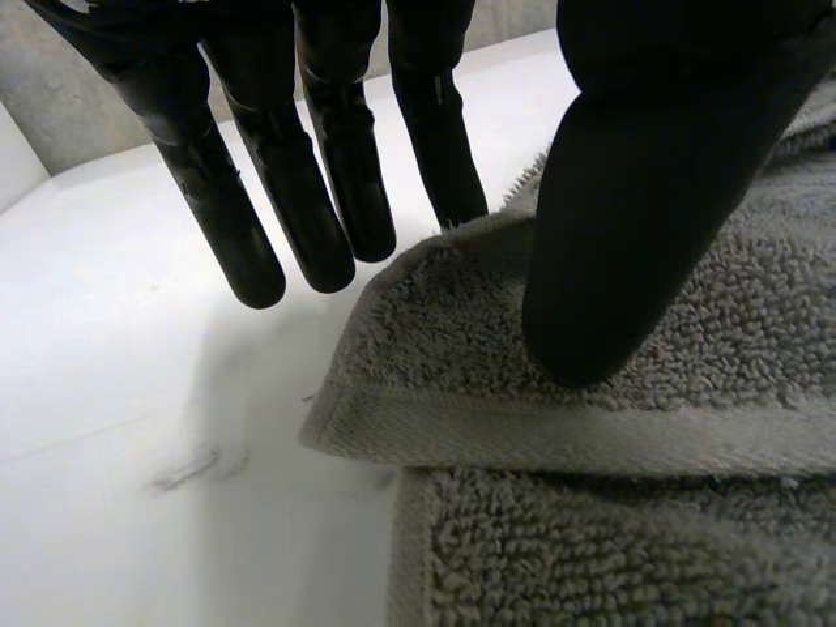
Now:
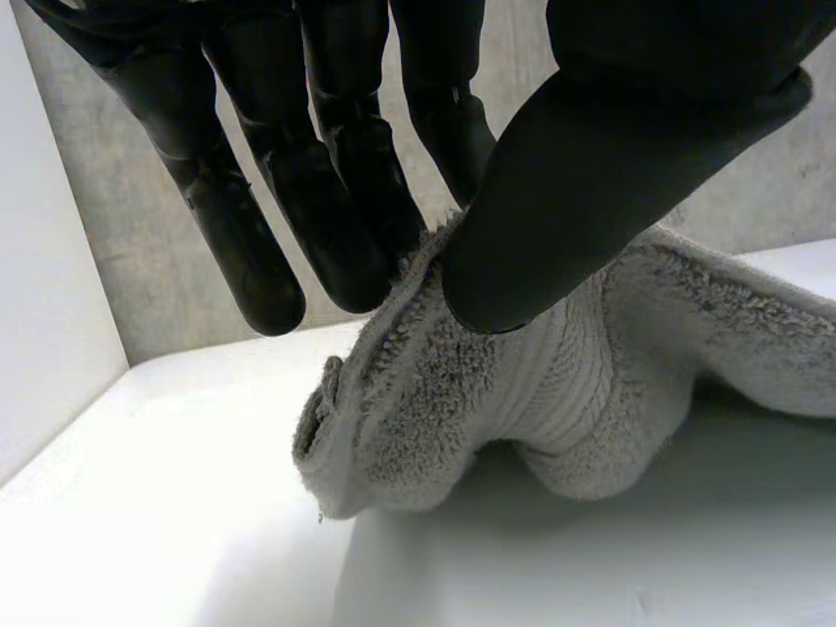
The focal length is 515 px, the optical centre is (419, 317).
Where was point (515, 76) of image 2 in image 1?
out of view
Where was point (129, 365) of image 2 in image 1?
[50, 174]
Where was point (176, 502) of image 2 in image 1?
[92, 255]
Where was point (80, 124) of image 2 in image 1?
out of view
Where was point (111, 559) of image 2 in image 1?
[17, 306]
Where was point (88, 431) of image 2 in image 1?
[1, 227]
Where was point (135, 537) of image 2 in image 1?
[44, 287]
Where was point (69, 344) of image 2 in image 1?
out of view
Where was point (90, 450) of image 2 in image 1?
[3, 239]
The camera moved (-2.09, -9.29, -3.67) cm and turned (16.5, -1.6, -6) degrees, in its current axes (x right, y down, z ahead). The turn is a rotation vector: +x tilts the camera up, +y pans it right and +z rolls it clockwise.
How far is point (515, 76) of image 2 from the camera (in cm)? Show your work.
In image 1: out of view, so can't triangulate
Estimated depth: about 64.7 cm
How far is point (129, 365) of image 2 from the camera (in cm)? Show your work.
In image 1: (50, 174)
Lens distortion: small
Without the rotation = (50, 174) rotated by (-16.5, 1.6, 6) degrees = (96, 292)
Disparity in y = 292 - 365 = -73 px
Pixels from centre = 292 - 317 = -25 px
Depth = (focal length * move down - pixels from centre * move ahead) / disparity = (515 * (-9.29) - (-25) * (-3.67)) / (-73) = (-4784.35 - 91.75) / (-73) = -4876.1 / (-73) = 66.8 cm
